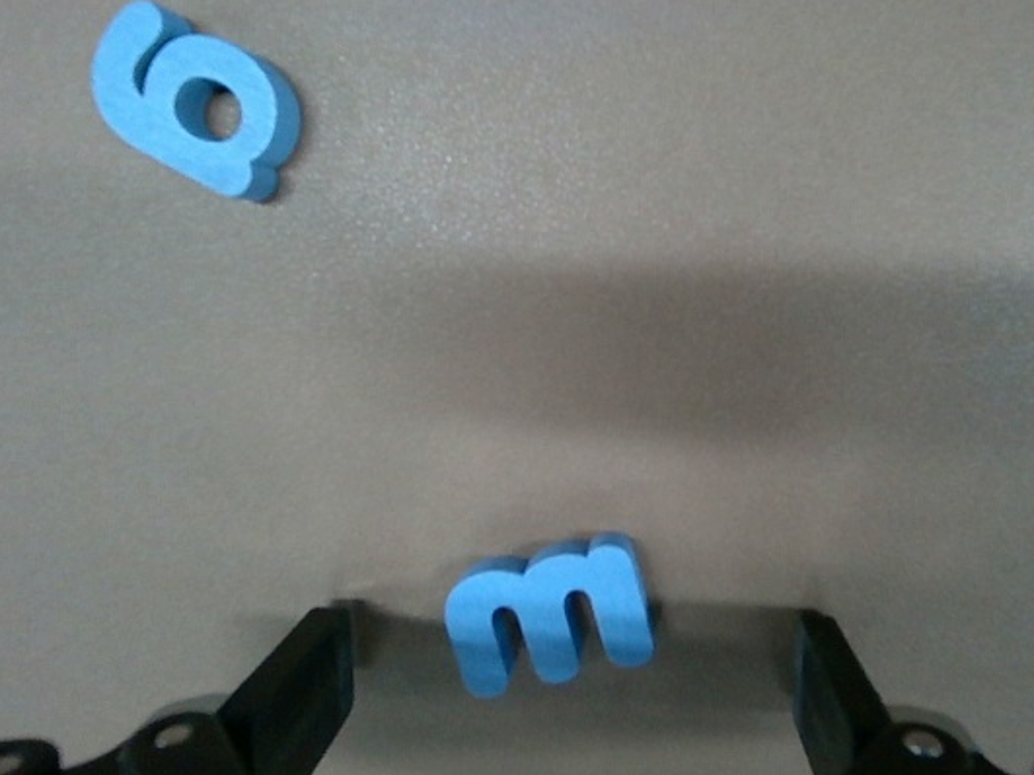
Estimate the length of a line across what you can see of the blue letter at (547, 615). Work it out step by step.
Real size ≈ 3.8 cm
Endpoints: (449, 638), (646, 594)
Apparent size = √((646 − 449)² + (638 − 594)²) = 202 px
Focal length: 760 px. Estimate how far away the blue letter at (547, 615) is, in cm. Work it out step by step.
Distance from the camera = focal length × real size / apparent size = 760 × 3.8 / 202 = 14.3 cm
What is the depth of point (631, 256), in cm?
13.3
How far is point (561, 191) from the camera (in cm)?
13.2
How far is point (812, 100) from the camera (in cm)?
12.8
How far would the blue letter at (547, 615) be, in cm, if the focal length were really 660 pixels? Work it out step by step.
Distance from the camera = focal length × real size / apparent size = 660 × 3.8 / 202 = 12.4 cm
